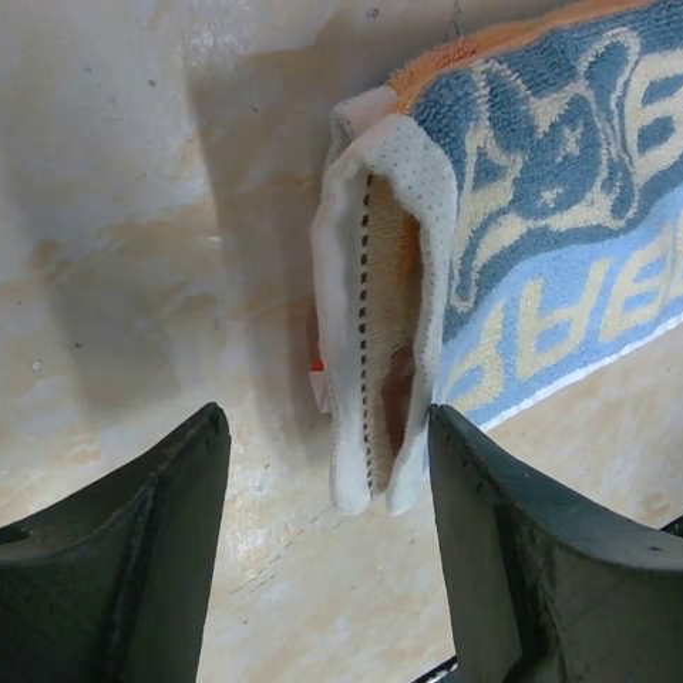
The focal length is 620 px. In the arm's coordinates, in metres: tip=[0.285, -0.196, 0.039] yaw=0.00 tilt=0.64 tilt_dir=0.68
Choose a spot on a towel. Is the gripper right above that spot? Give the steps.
Towel: at (571, 167)
Going straight down, the gripper lands at: (274, 367)
Error right in the picture ≈ 0.077 m
Error up in the picture ≈ 0.053 m
Picture right, in the arm's axes = (cos(yaw), sin(yaw)) = (cos(0.00), sin(0.00)) = (1.000, 0.000)
Picture up, in the arm's axes = (-sin(yaw), cos(yaw)) = (0.000, 1.000)
Move = error right × picture right + error up × picture up = 0.077 × (1.000, 0.000) + 0.053 × (0.000, 1.000) = (0.077, 0.053) m
New position = tip + move = (0.285, -0.196) + (0.077, 0.053) = (0.362, -0.143) m
Length of the move = √(0.077² + 0.053²) = 0.093 m
Lined up (within 0.02 m)? 0.093 ≥ 0.02, so no
